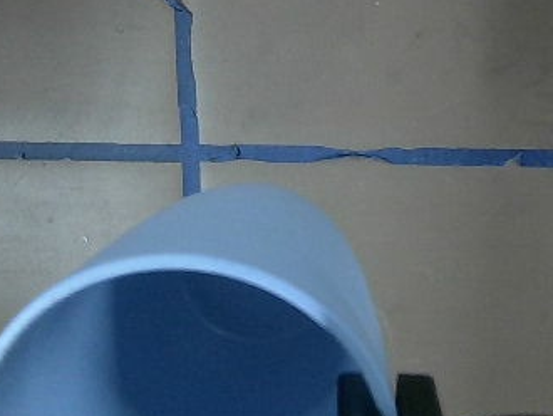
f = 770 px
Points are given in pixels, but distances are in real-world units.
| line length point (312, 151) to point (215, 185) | 5.7 cm |
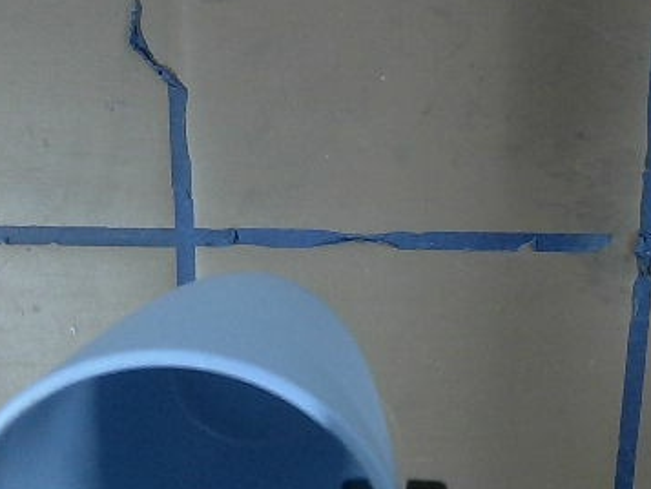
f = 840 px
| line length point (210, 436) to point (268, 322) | 7.0 cm |
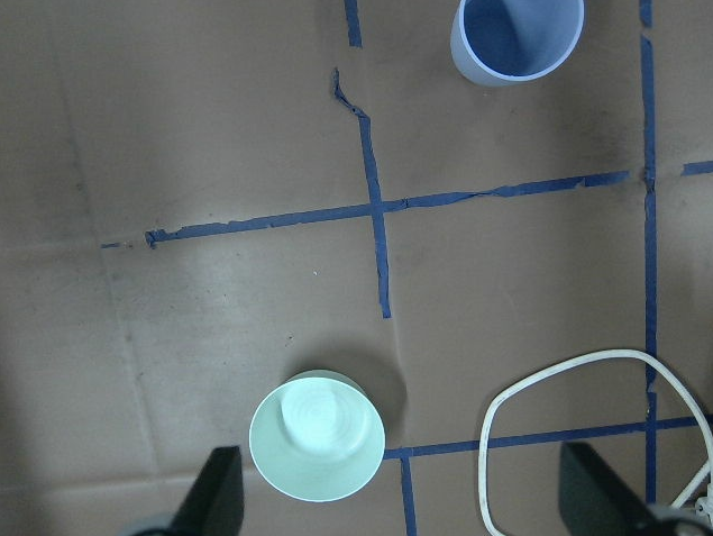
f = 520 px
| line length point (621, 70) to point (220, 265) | 37.9 cm |
